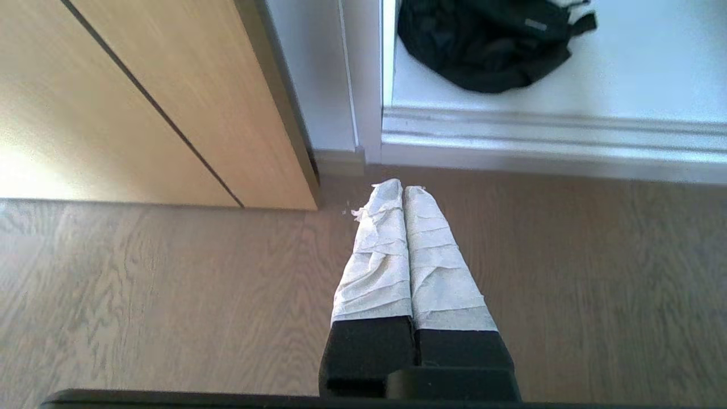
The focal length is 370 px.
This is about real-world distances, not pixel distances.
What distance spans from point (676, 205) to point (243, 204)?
2.915 ft

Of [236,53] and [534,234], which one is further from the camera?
[534,234]

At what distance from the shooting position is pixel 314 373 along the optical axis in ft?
2.134

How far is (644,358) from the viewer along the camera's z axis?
2.114 feet

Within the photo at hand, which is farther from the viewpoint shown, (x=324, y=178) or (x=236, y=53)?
(x=324, y=178)

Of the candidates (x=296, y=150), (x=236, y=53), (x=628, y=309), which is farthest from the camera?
(x=628, y=309)

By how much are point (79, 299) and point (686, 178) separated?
4.133 feet

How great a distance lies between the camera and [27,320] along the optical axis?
719 mm

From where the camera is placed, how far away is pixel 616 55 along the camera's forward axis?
811 millimetres

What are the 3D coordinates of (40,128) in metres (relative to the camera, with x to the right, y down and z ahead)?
(-0.454, -0.116, 0.514)

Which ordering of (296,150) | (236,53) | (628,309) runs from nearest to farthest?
(236,53) → (296,150) → (628,309)

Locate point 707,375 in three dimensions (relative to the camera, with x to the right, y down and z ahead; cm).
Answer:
(59.1, 28.2, 63.2)

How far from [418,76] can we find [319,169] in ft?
0.987

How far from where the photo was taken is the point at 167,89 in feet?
1.386

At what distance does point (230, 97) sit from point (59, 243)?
620 millimetres

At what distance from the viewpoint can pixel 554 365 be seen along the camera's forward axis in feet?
2.115

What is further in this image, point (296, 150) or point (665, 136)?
point (665, 136)

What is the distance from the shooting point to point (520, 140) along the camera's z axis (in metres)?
0.748

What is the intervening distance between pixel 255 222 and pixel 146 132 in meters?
0.295

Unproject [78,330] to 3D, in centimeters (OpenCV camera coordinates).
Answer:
(-54.9, 22.9, 70.4)

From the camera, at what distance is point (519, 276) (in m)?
0.709

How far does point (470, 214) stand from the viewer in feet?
2.508

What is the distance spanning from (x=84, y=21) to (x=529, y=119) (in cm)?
73.8
